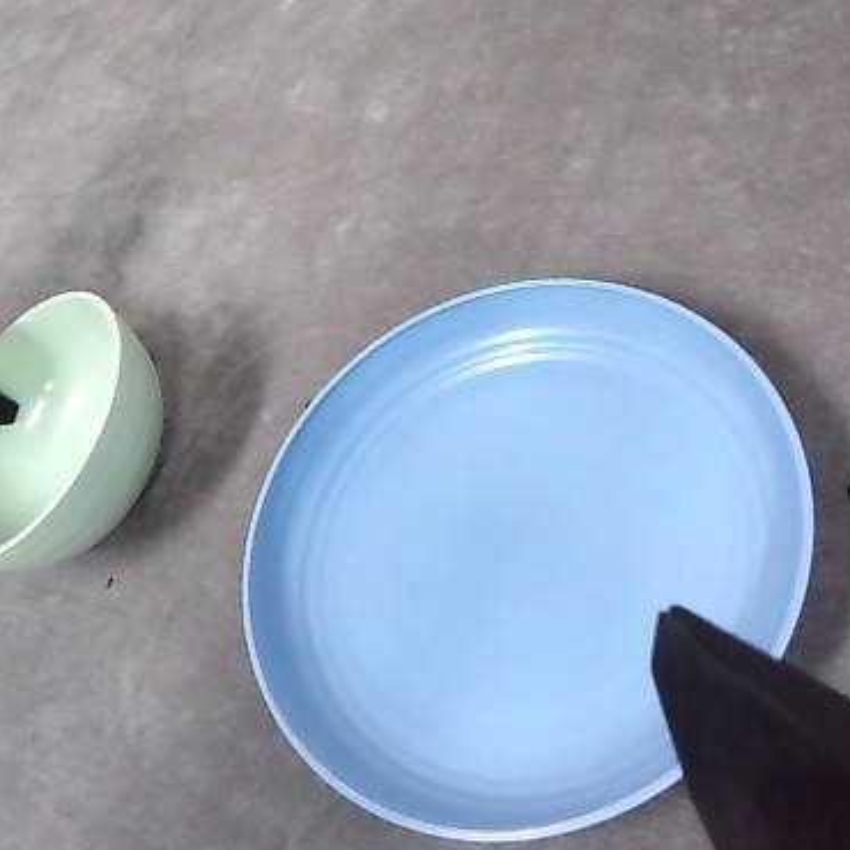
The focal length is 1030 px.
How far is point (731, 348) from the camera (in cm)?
33.1
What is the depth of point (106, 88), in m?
0.690
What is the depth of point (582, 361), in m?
0.383
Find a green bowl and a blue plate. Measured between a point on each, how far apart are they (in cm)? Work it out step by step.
Green bowl: at (17, 495), depth ≈ 51.1 cm
Blue plate: at (554, 460), depth ≈ 37.3 cm
Offset across the image ≈ 22.9 cm
Depth offset = 51.1 - 37.3 = 13.8 cm
Straight-line distance = sqrt(offset across the image^2 + depth offset^2) = sqrt(22.9^2 + 13.8^2) = 26.7 cm
